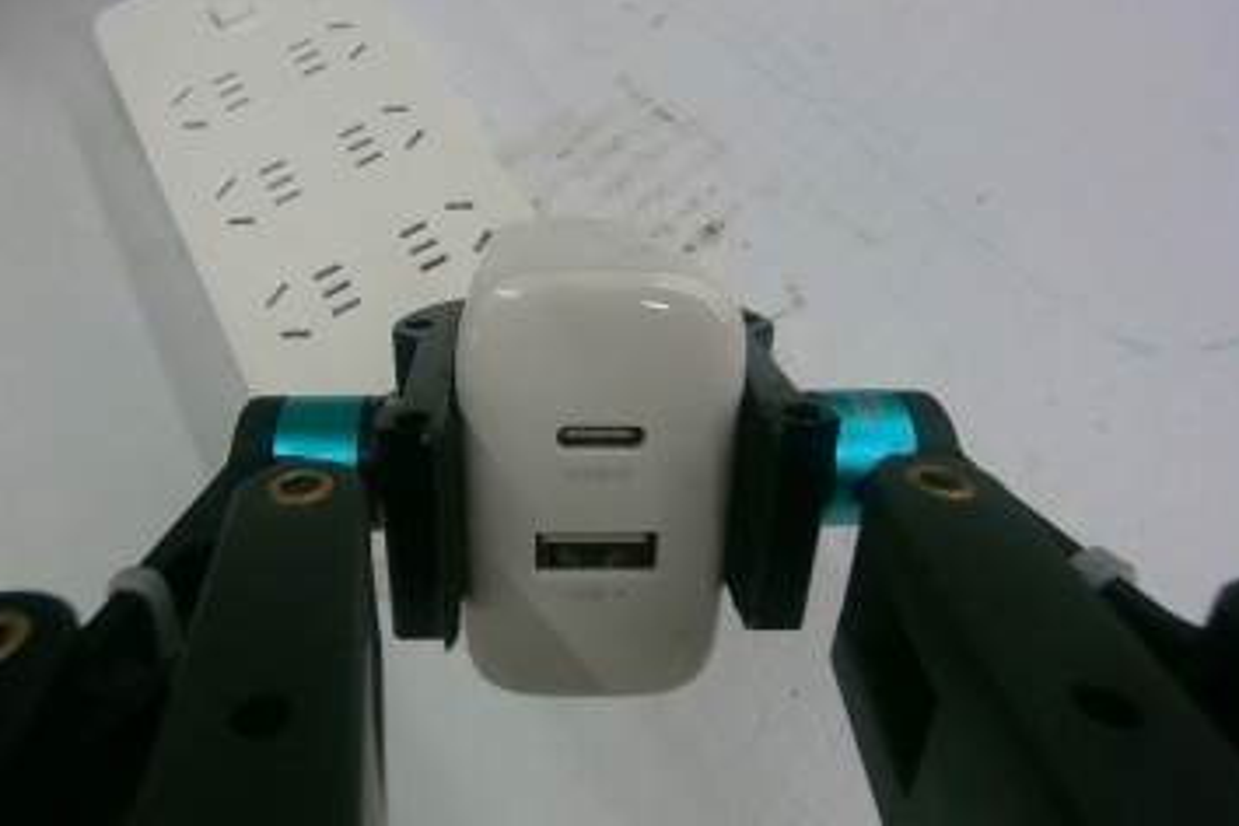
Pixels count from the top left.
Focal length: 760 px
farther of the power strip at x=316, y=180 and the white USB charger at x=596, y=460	The power strip
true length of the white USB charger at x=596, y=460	62 mm
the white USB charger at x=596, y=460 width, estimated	32 mm
